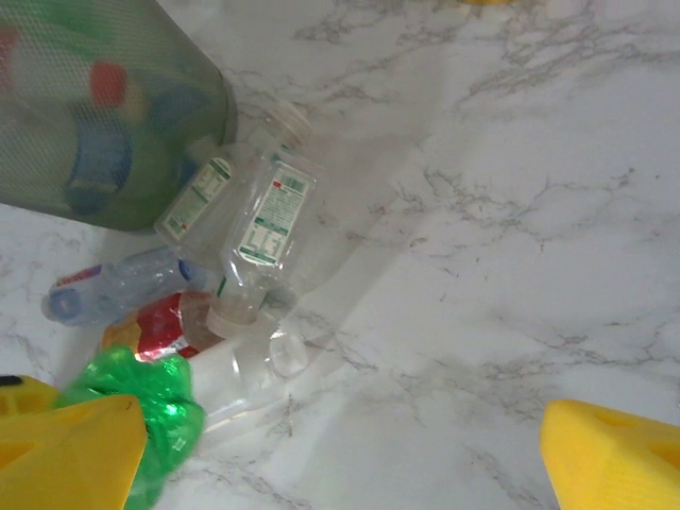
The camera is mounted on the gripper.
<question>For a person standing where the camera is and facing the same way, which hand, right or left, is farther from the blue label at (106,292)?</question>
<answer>Right.</answer>
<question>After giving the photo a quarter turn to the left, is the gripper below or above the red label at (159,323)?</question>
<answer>Above.</answer>
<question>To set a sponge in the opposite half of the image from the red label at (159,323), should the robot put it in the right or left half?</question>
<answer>Right.</answer>
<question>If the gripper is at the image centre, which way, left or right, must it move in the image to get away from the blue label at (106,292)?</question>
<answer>Right.</answer>
